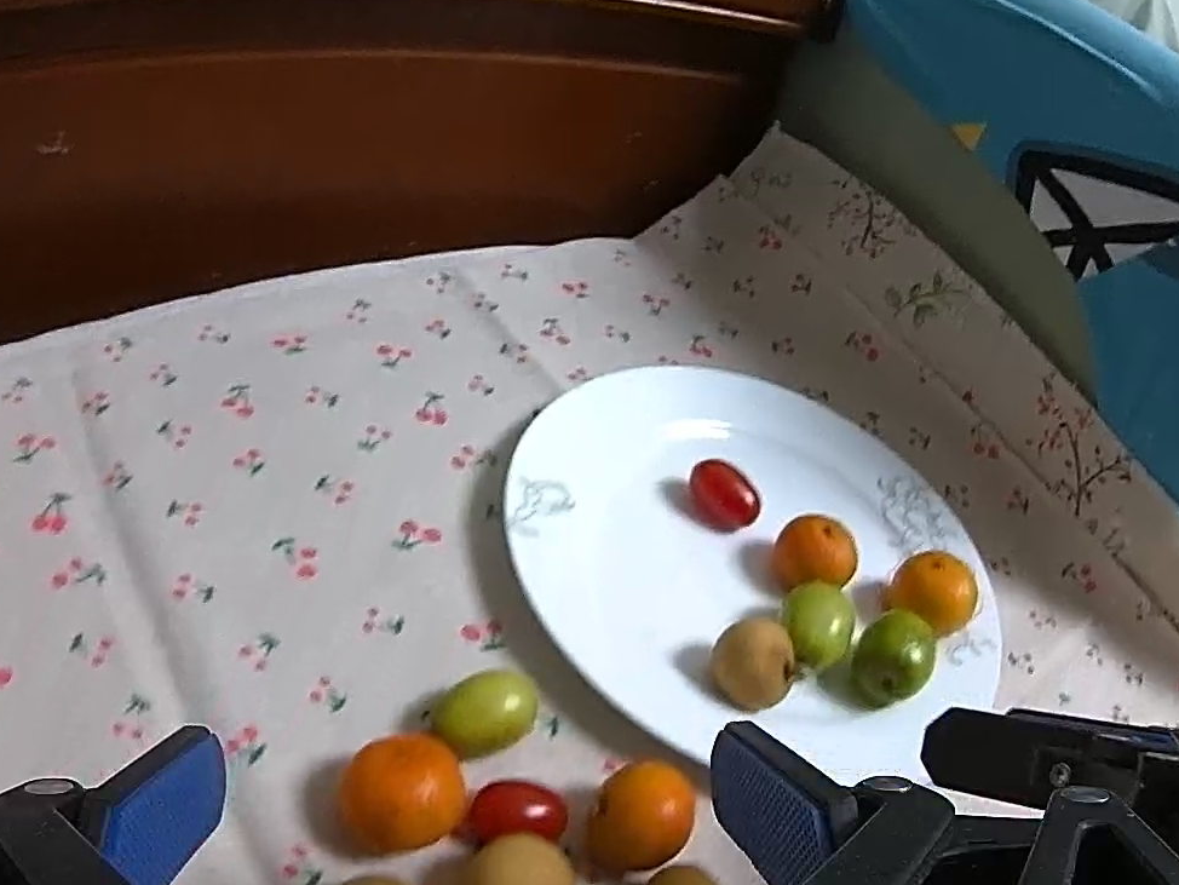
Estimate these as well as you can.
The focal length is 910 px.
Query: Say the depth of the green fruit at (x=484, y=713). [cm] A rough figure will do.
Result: 25
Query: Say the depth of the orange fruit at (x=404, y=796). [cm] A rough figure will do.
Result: 22
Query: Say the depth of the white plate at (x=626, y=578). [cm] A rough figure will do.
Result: 31
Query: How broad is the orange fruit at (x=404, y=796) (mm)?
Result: 33
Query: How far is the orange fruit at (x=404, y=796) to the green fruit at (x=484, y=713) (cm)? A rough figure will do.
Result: 4
